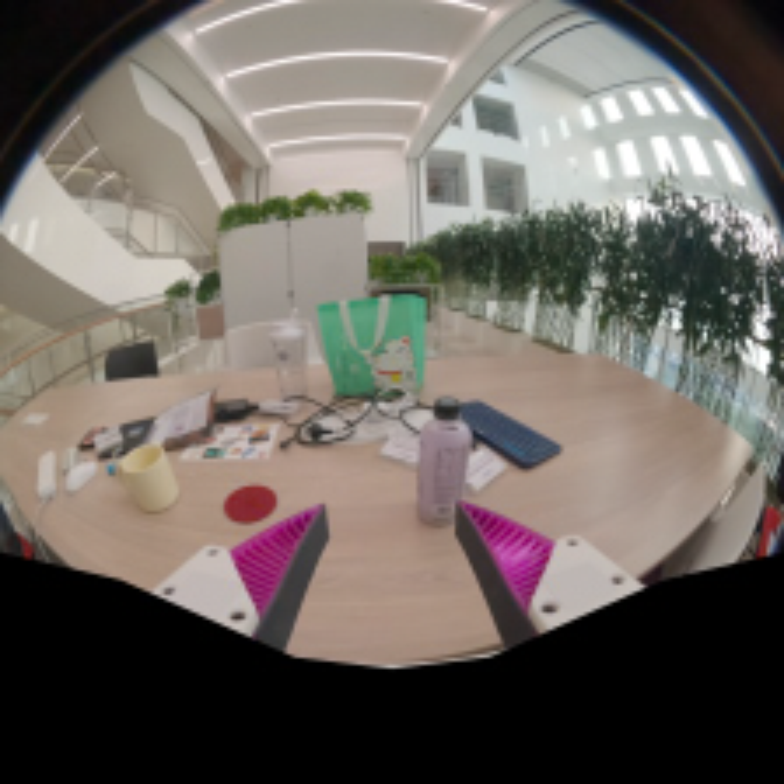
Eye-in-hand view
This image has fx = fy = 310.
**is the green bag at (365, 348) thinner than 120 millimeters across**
No.

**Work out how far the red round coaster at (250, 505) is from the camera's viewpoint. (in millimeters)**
Depth: 410 millimeters.

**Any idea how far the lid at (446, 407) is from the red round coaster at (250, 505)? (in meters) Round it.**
Close to 0.33 meters.

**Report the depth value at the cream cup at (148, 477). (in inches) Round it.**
I'd say 13 inches.

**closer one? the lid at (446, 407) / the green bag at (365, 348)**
The lid.

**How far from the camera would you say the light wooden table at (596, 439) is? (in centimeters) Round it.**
The camera is 56 centimeters from the light wooden table at (596, 439).

